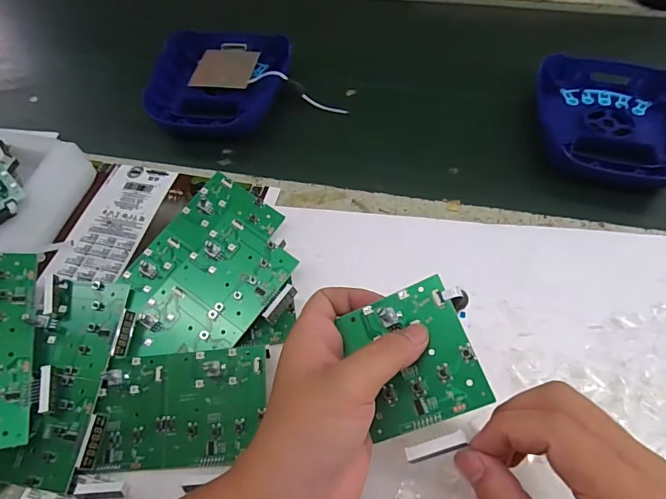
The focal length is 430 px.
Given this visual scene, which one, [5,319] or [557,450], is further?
[5,319]

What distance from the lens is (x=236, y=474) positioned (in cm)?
22.4

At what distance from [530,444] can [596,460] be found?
0.086 ft

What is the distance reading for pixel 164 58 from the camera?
0.555 meters

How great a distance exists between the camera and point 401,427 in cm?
25.2

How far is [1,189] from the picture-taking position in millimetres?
389

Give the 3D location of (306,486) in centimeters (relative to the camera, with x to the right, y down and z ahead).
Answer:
(-1.3, 11.5, 21.1)

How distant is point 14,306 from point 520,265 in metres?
0.422

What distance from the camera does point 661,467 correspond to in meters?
0.205

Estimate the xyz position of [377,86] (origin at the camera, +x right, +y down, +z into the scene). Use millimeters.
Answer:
(57, -208, 555)

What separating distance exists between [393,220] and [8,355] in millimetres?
341

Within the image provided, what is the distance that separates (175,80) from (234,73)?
0.079m

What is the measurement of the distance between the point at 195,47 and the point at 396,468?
21.70 inches

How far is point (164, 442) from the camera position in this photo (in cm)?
30.8

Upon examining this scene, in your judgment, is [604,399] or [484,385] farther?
[604,399]

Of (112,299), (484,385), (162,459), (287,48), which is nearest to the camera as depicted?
(484,385)

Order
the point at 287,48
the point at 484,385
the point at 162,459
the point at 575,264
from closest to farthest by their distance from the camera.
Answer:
the point at 484,385
the point at 162,459
the point at 575,264
the point at 287,48

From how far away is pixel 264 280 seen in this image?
0.364 meters

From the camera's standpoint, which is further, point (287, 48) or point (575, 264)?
point (287, 48)

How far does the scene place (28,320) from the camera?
329mm

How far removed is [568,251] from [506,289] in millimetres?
69

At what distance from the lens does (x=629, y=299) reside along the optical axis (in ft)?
1.205

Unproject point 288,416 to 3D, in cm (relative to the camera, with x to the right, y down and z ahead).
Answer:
(-2.3, 8.7, 22.6)
